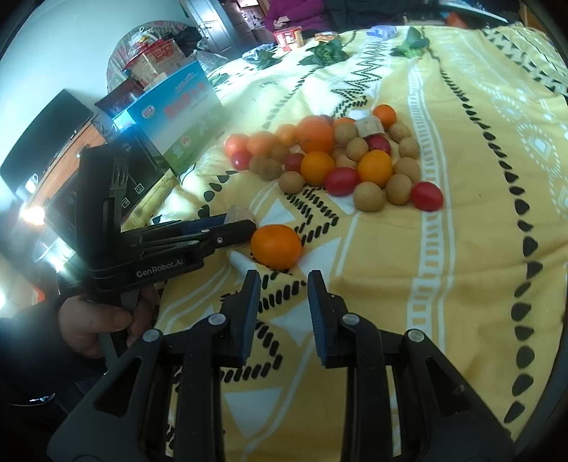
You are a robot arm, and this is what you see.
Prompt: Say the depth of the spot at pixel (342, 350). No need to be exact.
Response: Its depth is about 67 millimeters.

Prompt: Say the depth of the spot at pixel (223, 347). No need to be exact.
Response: Its depth is about 69 millimeters.

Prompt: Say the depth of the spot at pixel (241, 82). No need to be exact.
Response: Its depth is about 546 millimeters.

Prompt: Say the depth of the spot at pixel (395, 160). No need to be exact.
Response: Its depth is about 187 millimeters.

